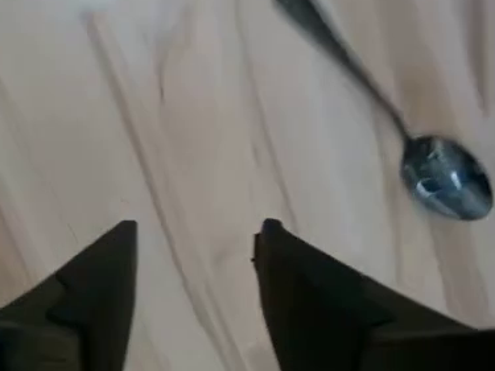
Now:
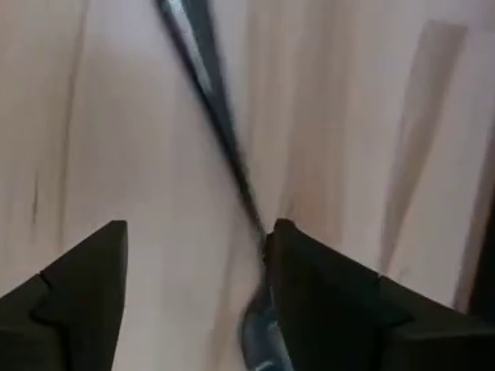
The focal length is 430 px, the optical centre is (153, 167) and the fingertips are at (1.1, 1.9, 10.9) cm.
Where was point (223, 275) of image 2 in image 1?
[377, 143]
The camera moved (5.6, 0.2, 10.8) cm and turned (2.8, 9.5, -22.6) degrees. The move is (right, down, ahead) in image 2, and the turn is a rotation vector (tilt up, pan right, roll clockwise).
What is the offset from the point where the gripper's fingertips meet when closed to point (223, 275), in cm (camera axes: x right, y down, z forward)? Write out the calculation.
In image 1: (377, 143)
Lens distortion: small
Without the rotation = (377, 143) rotated by (-2.8, -9.5, 22.6) degrees = (284, 233)
Disparity in x = 284 - 223 = 61 px
Pixels from centre = 284 - 153 = 131 px
Depth = (focal length * move right - pixels from centre * move ahead) / disparity = (430 * 5.6 - 131 * 10.8) / 61 = (2408 - 1414.8) / 61 = 993.2 / 61 = 16.3 cm
Right of the camera = (x - centre x) * depth / focal length = (223 - 153) * 16.3 / 430 = 2.7 cm
Down from the camera = (y - centre y) * depth / focal length = (275 - 167) * 16.3 / 430 = 4.1 cm
Offset = (right, down, depth) - fingertips = (2.7, 4.1, 16.3) - (1.1, 1.9, 10.9) = (1.6, 2.2, 5.4) cm
Between the fingers? no
